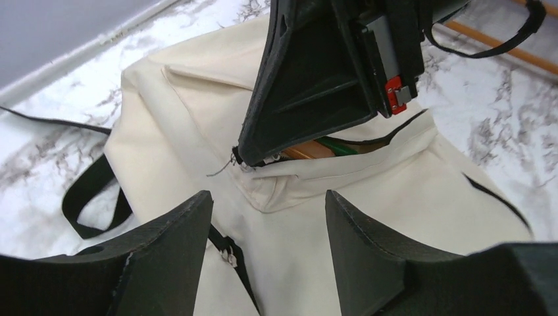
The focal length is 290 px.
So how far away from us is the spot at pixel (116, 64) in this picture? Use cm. It's 39.0 cm away.
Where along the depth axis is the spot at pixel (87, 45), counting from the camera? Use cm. About 40.4 cm from the camera.
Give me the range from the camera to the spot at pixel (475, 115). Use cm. Maybe 41.2 cm.
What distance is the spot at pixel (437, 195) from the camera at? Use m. I'd estimate 0.273 m.
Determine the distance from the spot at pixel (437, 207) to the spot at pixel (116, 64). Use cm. My estimate is 43.4 cm.
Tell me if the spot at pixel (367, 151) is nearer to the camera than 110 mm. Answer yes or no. No.
